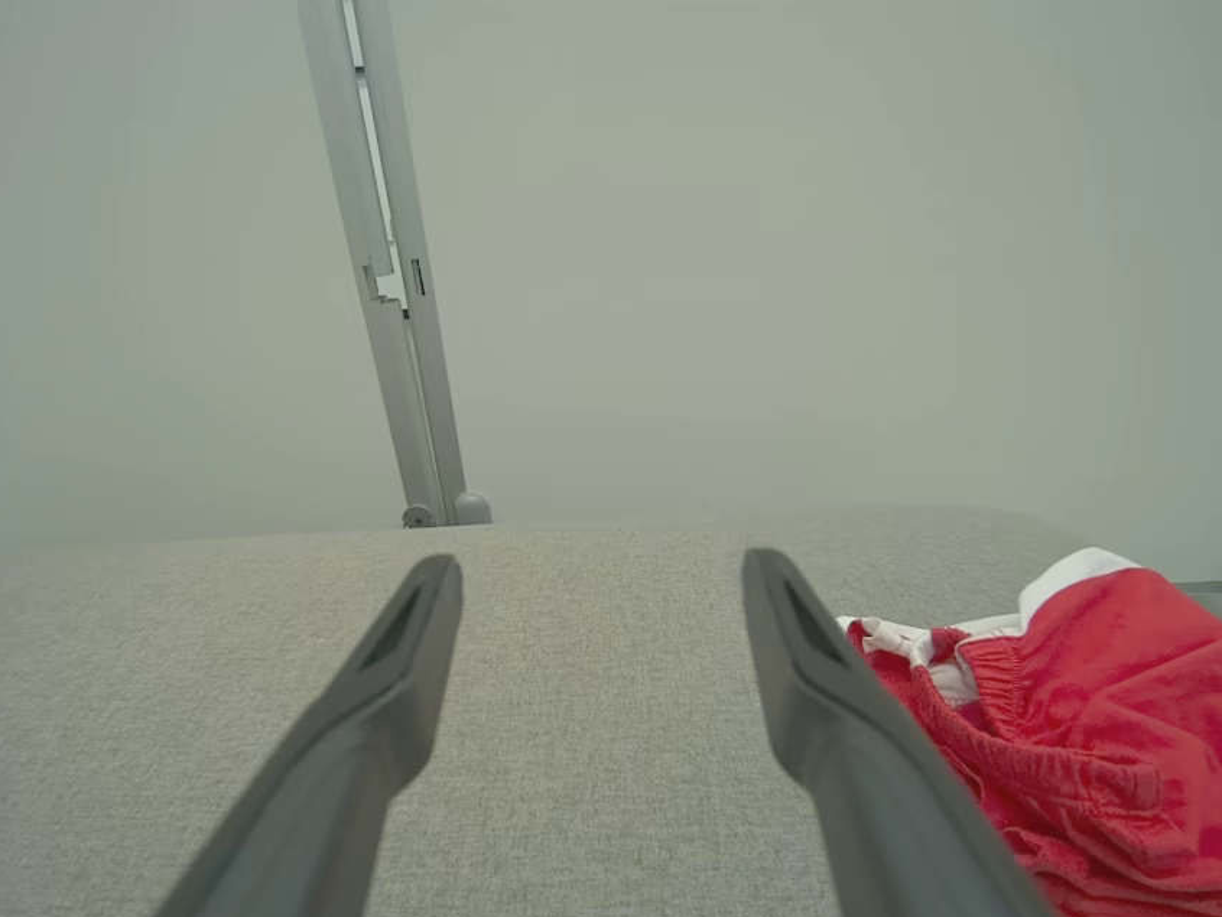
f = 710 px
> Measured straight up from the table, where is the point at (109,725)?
roughly 0.0 centimetres
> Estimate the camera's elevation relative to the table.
roughly 21.9 centimetres
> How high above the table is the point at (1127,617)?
roughly 4.5 centimetres
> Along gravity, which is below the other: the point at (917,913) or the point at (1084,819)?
the point at (1084,819)
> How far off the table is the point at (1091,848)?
roughly 2.6 centimetres
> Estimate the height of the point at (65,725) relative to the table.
roughly 0.0 centimetres
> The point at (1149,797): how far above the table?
roughly 4.3 centimetres
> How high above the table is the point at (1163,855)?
roughly 3.3 centimetres
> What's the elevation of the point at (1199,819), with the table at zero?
roughly 3.7 centimetres
